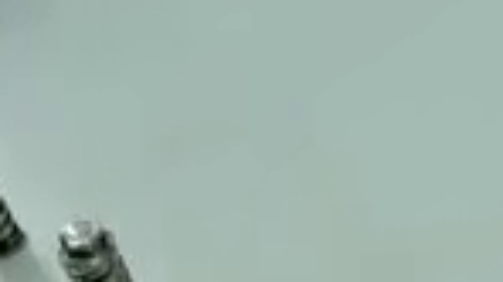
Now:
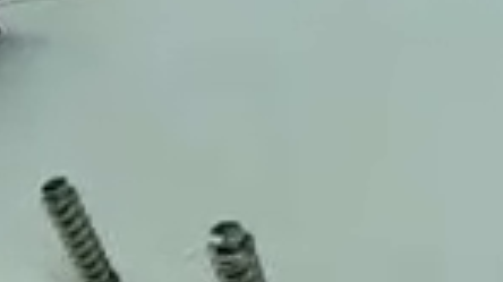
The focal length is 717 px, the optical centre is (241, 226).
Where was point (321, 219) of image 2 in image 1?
[259, 201]
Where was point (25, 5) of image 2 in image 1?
out of view
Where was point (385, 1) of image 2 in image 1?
out of view
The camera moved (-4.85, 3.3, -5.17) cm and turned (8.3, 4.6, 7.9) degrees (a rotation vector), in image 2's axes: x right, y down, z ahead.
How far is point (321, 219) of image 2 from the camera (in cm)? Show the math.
Same point in image 1: (259, 201)
Lens distortion: small
With the camera's turn undone = (259, 201) rotated by (-8.3, -4.6, -7.9) degrees = (205, 307)
Shift in x = 205 − 321 = -116 px
Pixels from centre = 205 − 241 = -36 px
Depth = (focal length × move right − pixels from centre × move ahead) / shift = (717 × (-4.85) − (-36) × (-5.17)) / (-116) = (-3477.45 − 186.12) / (-116) = -3663.57 / (-116) = 31.6 cm
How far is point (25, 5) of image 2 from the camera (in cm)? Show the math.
Same point in image 1: out of view, so can't triangulate
Depth by eye ≈ 73.0 cm
